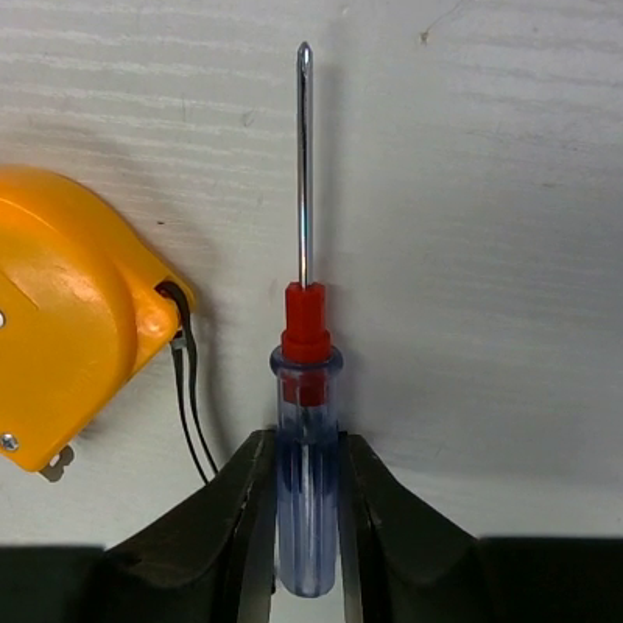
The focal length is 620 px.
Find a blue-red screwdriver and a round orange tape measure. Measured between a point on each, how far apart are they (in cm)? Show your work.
Blue-red screwdriver: pixel (306, 332), depth: about 12.6 cm
Round orange tape measure: pixel (7, 324), depth: about 12.0 cm
Difference in the image plane: about 5.9 cm
Depth difference = 12.6 - 12.0 = 0.6 cm
Total distance = sqrt(difference in the image plane^2 + depth difference^2) = sqrt(5.9^2 + 0.6^2) = 5.9 cm
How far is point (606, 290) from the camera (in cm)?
12.5
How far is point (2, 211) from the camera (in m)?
0.11
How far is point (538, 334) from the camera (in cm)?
13.1
